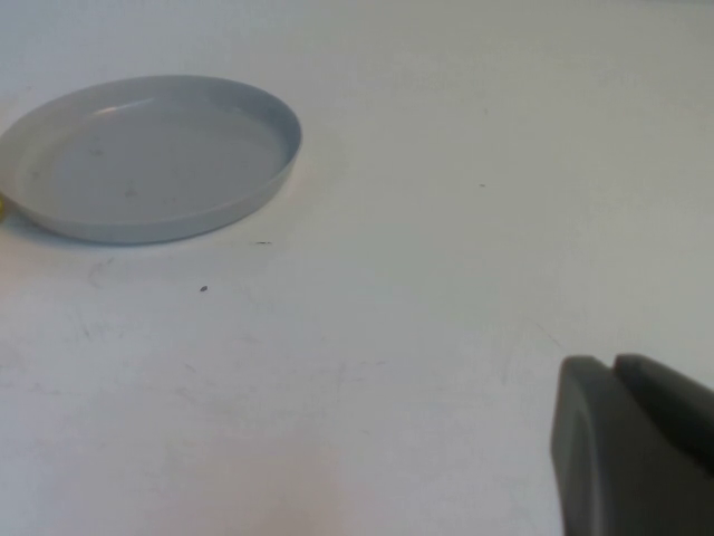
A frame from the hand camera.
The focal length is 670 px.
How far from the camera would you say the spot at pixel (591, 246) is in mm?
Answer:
380 millimeters
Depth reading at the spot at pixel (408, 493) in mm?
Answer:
265 millimeters
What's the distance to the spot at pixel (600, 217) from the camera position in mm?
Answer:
401 millimeters
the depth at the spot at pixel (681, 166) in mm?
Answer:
442 millimeters
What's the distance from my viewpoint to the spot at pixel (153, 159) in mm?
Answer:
441 millimeters
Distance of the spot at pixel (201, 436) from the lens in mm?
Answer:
286 millimeters
